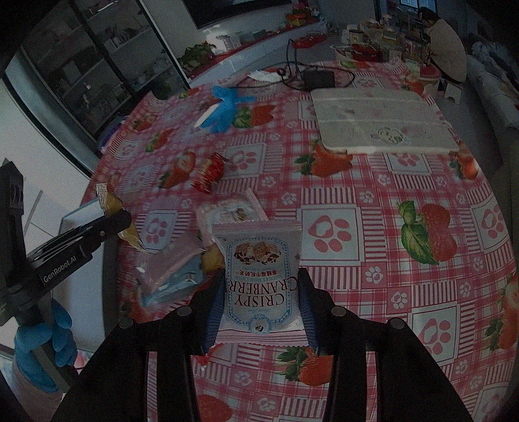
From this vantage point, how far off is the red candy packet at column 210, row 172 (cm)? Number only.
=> 26.7
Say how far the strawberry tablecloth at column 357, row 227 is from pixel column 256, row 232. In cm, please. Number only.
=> 13.1
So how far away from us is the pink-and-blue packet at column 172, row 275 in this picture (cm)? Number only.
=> 20.4
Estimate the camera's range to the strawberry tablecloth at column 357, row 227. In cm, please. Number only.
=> 20.1
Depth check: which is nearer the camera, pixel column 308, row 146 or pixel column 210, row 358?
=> pixel column 210, row 358
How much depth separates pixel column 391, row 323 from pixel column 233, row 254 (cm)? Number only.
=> 5.5
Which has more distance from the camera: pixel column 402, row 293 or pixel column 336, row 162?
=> pixel column 336, row 162
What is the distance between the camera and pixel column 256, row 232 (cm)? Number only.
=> 12.7
